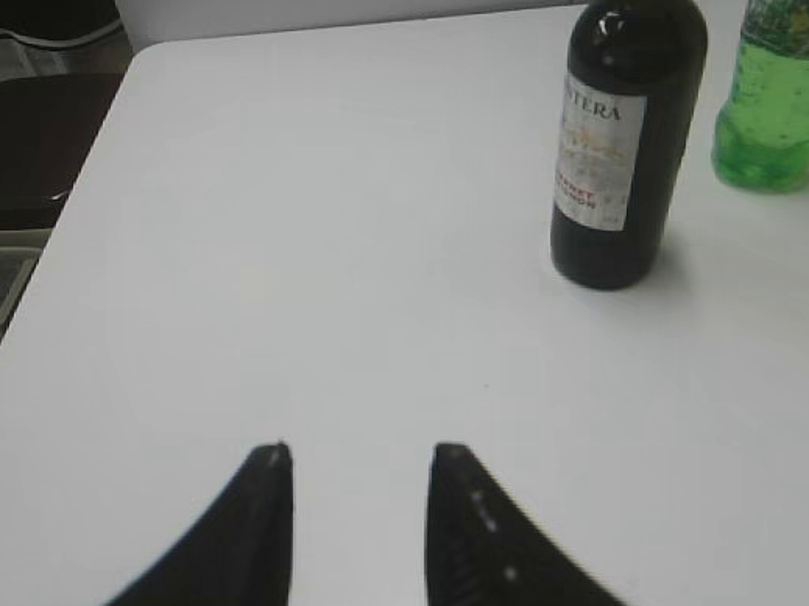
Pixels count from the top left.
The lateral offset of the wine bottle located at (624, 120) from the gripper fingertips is five inches right.
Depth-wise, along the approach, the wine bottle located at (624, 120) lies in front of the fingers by eleven inches.
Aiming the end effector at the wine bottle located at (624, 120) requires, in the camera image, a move up.
